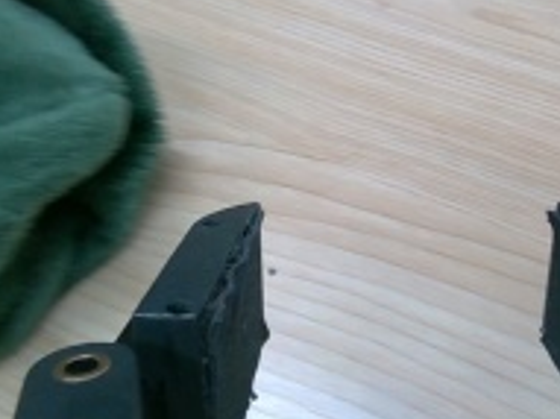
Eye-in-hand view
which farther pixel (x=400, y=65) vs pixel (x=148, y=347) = pixel (x=400, y=65)
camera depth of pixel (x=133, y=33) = 263 millimetres
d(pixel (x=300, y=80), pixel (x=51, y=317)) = 113 millimetres
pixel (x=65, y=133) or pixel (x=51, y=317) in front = pixel (x=65, y=133)
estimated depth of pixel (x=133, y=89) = 191 millimetres
